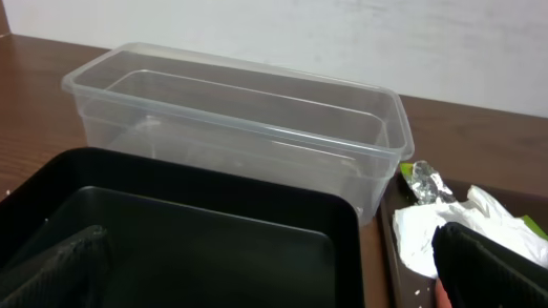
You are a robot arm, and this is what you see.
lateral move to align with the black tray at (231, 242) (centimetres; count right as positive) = -3.7
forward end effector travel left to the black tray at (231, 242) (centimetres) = 14.7
